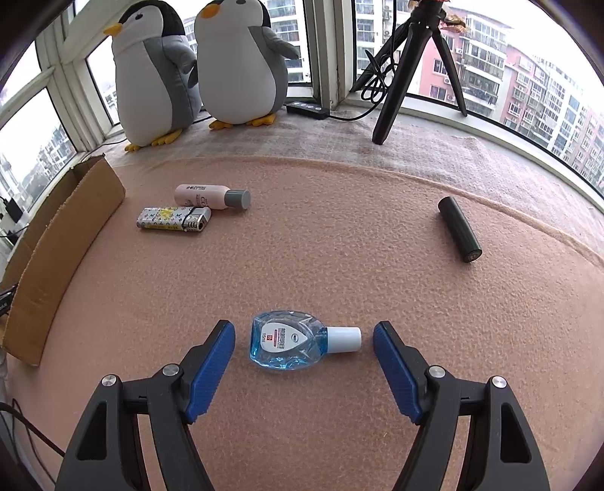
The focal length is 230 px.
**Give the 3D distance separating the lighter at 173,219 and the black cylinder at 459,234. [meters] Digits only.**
0.223

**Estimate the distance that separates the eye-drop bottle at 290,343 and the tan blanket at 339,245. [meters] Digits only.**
0.076

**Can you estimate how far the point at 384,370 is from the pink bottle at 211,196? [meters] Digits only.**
0.169

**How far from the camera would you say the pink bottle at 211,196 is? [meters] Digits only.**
0.171

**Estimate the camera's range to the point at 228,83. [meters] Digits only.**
0.221

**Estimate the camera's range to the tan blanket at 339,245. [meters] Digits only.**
0.154

